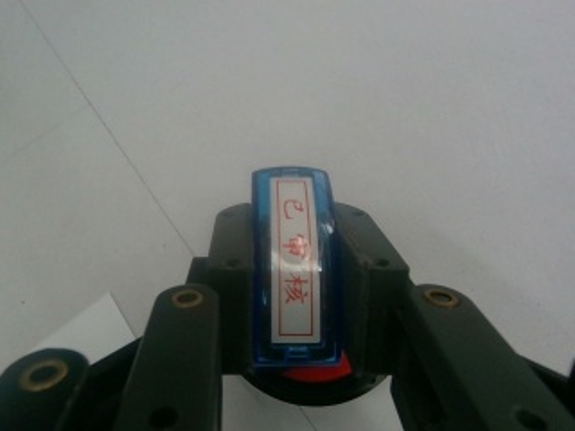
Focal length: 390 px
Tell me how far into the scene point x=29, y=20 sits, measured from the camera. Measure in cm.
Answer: About 22.3cm.
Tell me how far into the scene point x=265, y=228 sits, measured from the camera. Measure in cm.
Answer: About 9.0cm.
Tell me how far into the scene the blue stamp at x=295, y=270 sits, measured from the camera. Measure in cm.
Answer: About 8.6cm.
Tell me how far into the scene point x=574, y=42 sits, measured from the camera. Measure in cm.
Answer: About 18.4cm.
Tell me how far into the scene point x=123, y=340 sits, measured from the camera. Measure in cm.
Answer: About 14.5cm.
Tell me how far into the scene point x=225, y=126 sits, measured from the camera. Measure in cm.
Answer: About 18.1cm.
